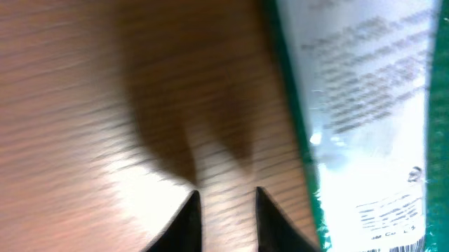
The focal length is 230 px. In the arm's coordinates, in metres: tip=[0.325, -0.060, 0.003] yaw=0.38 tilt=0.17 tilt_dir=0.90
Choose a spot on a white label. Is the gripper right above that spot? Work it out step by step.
White label: at (360, 40)
Where the gripper would land: (217, 186)
Gap right in the image ~ 0.057 m
Gap up in the image ~ 0.067 m
Image right, in the arm's axes = (cos(yaw), sin(yaw)) = (cos(0.38), sin(0.38)) = (0.929, 0.371)
Image up, in the arm's axes = (-sin(yaw), cos(yaw)) = (-0.371, 0.929)
Move = gap right * image right + gap up * image up = 0.057 * (0.929, 0.371) + 0.067 * (-0.371, 0.929) = (0.028, 0.083) m
New position = tip + move = (0.325, -0.060) + (0.028, 0.083) = (0.353, 0.023) m
Length of the move = sqrt(0.028**2 + 0.083**2) = 0.088 m
Lined up (within 0.02 m)? 0.088 >= 0.02, so no
